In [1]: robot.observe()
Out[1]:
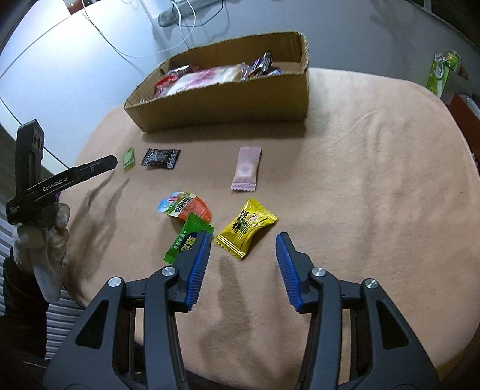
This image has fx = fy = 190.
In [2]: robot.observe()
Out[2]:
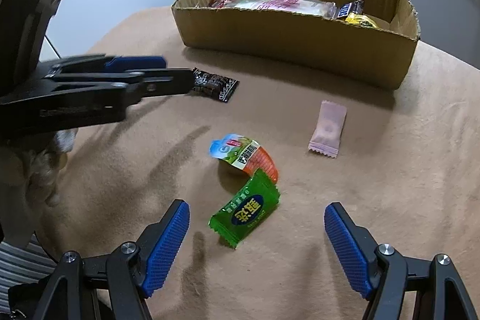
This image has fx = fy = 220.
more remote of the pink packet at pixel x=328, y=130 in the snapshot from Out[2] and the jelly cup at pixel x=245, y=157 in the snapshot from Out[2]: the pink packet
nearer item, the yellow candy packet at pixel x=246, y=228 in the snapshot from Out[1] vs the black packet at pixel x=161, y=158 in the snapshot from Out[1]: the yellow candy packet
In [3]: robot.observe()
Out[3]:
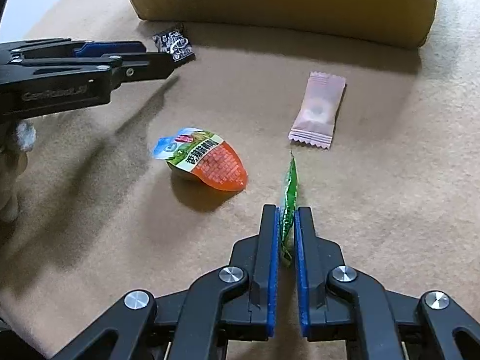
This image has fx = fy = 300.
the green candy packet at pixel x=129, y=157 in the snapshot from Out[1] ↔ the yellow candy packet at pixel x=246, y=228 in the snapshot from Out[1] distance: 22.0 centimetres
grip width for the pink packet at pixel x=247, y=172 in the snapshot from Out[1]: 2.1 centimetres
